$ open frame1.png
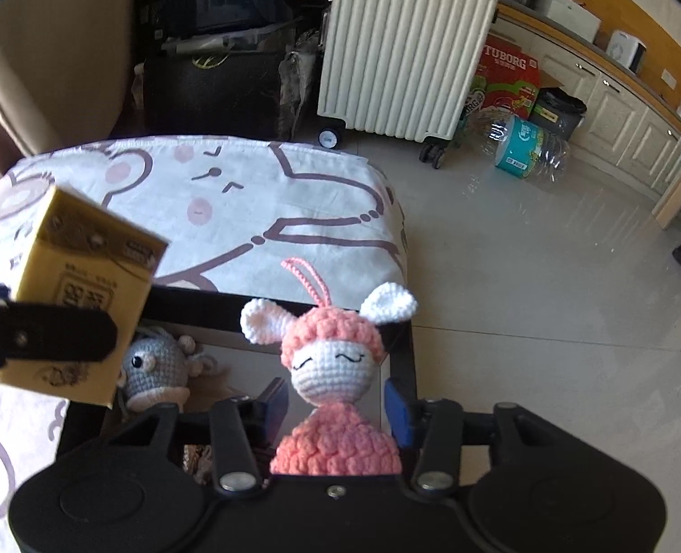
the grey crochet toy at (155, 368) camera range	18 cm
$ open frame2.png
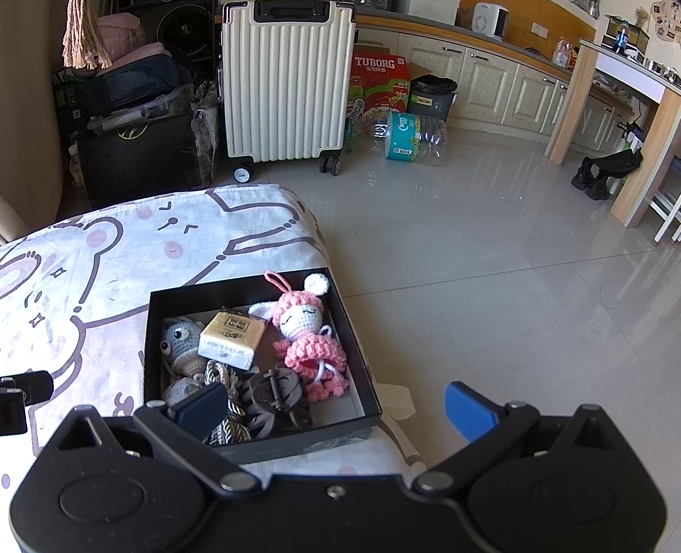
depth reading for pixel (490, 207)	100 cm
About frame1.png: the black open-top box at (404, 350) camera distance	20 cm
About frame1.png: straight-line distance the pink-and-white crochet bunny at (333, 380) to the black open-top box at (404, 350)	8 cm
